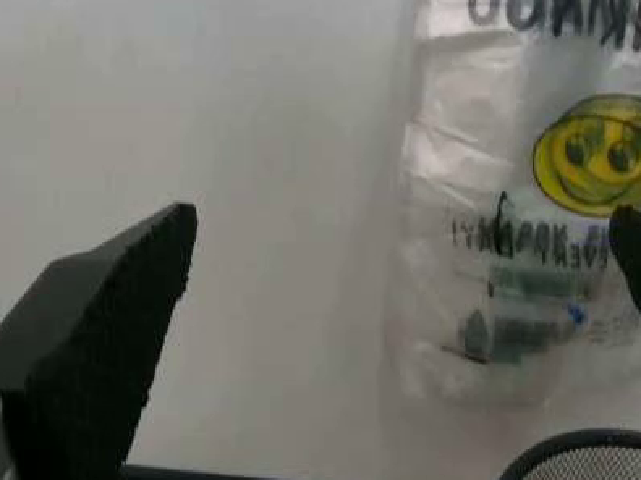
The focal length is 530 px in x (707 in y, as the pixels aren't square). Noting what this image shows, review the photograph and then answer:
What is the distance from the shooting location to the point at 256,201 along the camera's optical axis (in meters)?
0.489

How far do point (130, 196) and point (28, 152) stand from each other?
0.095 m

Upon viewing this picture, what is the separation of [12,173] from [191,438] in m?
0.260

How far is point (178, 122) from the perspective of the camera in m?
0.474

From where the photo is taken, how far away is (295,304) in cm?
51.6

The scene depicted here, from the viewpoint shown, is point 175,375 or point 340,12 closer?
point 340,12

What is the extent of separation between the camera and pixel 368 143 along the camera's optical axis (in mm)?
466

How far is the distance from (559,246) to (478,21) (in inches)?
6.10

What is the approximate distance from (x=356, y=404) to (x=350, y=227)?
0.483 ft

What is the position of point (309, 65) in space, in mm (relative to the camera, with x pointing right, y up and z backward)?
(-8, 113, -451)

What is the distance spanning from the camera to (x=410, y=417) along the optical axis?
0.543 meters

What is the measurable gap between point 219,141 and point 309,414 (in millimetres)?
229

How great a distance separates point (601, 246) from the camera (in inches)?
16.82

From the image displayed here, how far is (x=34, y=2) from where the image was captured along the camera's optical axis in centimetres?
45.5

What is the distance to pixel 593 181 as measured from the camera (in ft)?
1.363

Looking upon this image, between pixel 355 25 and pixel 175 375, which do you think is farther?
pixel 175 375

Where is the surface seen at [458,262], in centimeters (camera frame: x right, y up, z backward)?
(12.1, -1.4, -45.0)

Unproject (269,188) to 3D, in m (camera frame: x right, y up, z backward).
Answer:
(-0.045, 0.036, -0.485)

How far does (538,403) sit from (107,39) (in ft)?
1.566

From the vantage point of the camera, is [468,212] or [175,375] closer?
[468,212]

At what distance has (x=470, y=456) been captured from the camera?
0.552 metres
